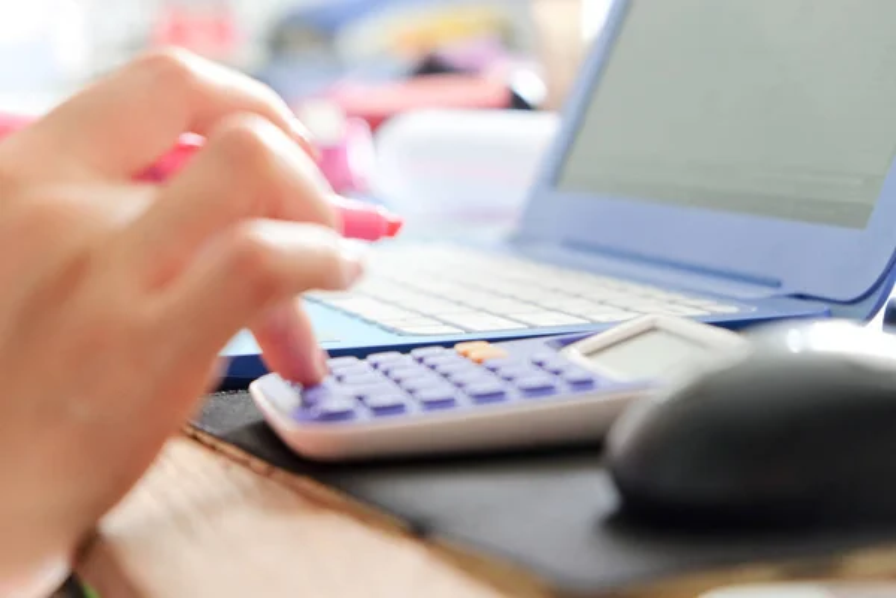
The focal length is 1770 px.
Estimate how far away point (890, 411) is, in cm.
39.3
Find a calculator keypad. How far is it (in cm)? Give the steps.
Position in the image: (439, 383)
Edge pixels: (302, 392), (592, 374)
Span in the image = √((592 - 302)² + (392 - 374)²) = 291 px
True span ≈ 7.6 cm
Distance from the camera = focal length · true span / span in the image = 1770 · 7.6 / 291 = 46.2 cm
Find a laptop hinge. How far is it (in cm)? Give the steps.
Position in the image: (656, 269)
Edge pixels: (515, 245), (784, 293)
Span in the image = √((784 - 515)² + (293 - 245)²) = 273 px
True span ≈ 10.3 cm
Distance from the camera = focal length · true span / span in the image = 1770 · 10.3 / 273 = 66.8 cm
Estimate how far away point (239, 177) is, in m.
0.436
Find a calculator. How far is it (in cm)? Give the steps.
Position in the image: (483, 392)
Edge pixels: (272, 423), (742, 343)
Span in the image = √((742 - 272)² + (423 - 343)²) = 477 px
True span ≈ 12.2 cm
Distance from the camera = focal length · true span / span in the image = 1770 · 12.2 / 477 = 45.3 cm
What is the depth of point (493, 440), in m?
0.441
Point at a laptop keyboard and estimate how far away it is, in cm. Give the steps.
Position in the image: (496, 293)
Edge pixels: (311, 293), (750, 308)
Span in the image = √((750 - 311)² + (308 - 293)²) = 439 px
True span ≈ 15.1 cm
Distance from the camera = focal length · true span / span in the image = 1770 · 15.1 / 439 = 60.9 cm
